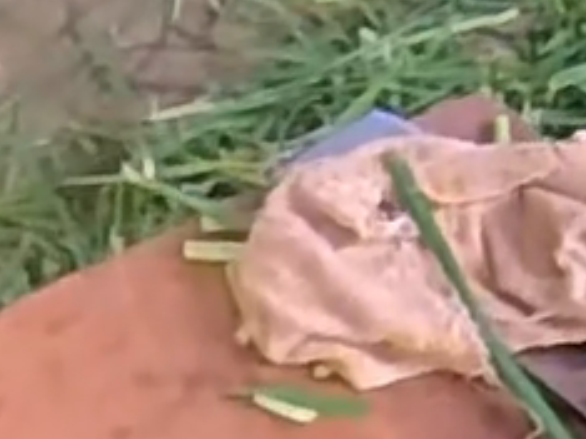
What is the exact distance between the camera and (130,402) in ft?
2.069

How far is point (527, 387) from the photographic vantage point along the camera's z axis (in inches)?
23.40

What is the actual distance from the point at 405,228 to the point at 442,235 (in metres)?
0.017

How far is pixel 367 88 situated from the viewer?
1.253m

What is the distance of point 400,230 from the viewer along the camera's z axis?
62.7cm

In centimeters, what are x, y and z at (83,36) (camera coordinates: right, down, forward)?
(-19.0, -16.8, 144.5)

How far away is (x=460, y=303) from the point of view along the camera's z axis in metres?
0.611

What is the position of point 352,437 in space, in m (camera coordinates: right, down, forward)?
(0.023, 0.084, 0.603)

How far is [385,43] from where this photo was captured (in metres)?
1.341

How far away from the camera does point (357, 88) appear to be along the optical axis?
4.219 ft

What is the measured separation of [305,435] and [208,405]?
0.141 feet

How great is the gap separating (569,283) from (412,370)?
0.071m

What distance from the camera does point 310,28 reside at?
1.401 metres

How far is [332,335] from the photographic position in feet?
2.021

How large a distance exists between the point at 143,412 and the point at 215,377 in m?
0.031

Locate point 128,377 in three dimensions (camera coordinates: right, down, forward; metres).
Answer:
(-0.065, 0.063, 0.640)
